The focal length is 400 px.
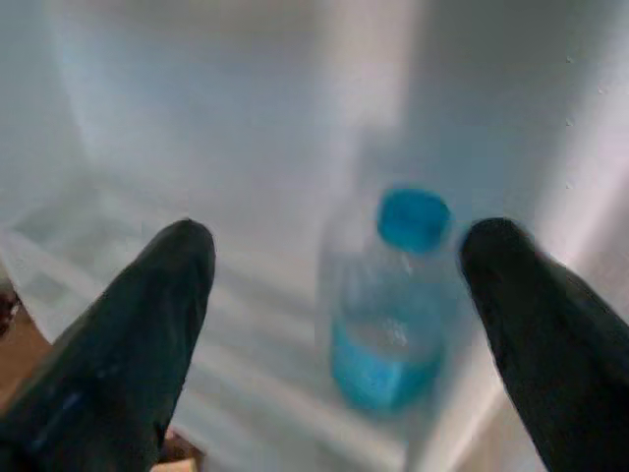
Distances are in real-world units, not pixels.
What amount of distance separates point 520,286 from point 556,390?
1.9 cm

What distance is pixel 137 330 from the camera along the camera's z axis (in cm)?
6.5

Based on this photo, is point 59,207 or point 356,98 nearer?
point 356,98

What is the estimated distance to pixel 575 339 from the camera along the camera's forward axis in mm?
64

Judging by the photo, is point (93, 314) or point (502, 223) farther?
point (502, 223)

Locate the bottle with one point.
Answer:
(389, 315)

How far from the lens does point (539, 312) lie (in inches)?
2.78

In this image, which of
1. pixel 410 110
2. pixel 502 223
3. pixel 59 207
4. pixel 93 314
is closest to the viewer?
pixel 93 314

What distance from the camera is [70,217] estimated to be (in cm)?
33.5

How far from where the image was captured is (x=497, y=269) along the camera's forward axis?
3.32 inches

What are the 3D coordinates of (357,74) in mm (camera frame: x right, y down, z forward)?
(21, -77, 195)

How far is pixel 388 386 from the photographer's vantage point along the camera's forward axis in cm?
18.7

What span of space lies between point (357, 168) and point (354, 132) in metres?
0.02

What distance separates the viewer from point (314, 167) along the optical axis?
230mm

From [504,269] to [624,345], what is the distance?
0.02m

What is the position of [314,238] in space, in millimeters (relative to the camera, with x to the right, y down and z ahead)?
(0, 5, 249)

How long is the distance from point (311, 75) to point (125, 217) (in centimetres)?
21.6

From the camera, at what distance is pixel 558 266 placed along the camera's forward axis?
0.08 m
